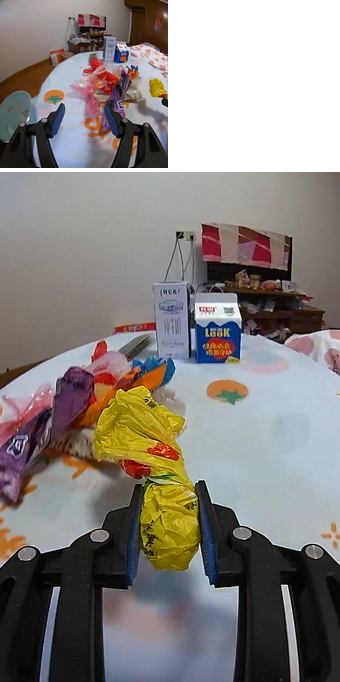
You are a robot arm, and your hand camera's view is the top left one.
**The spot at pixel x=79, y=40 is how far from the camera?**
61.5 inches

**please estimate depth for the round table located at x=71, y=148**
4.5 inches

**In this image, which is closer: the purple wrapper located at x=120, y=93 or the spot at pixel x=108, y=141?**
The spot at pixel x=108, y=141

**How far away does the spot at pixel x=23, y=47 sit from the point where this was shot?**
51.3 inches

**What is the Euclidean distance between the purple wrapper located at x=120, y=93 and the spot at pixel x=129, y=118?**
2.9 inches

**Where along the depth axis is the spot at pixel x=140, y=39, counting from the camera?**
105.3 inches

